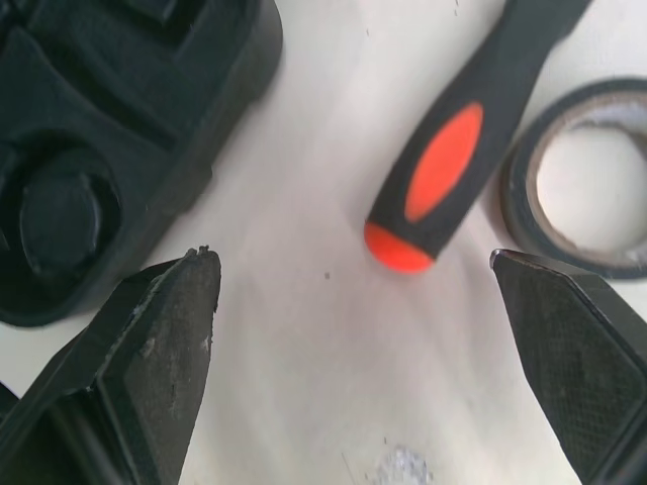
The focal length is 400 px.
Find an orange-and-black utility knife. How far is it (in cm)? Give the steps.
Location: (459, 143)
Endpoints: (439, 100), (508, 145)
Size in pixels = √((508 − 439)² + (145 − 100)²) = 82 px
Real size ≈ 2.3 cm
Distance = focal length × real size / size in pixels = 400 × 2.3 / 82 = 11.2 cm
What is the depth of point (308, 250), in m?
0.13
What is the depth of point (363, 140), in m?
0.12
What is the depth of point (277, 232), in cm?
13.0
